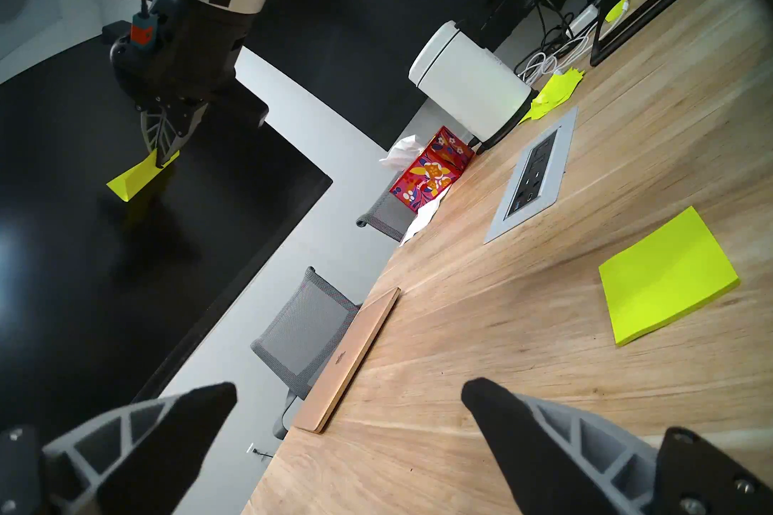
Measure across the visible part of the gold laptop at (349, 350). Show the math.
Real size: about 30.7 cm
Edge pixels: (305, 429), (381, 295)
Size in the image = sqrt((381 - 305)^2 + (429 - 295)^2) = 154 px
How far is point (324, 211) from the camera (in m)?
2.618
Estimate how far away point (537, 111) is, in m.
0.628
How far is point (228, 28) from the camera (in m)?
0.206
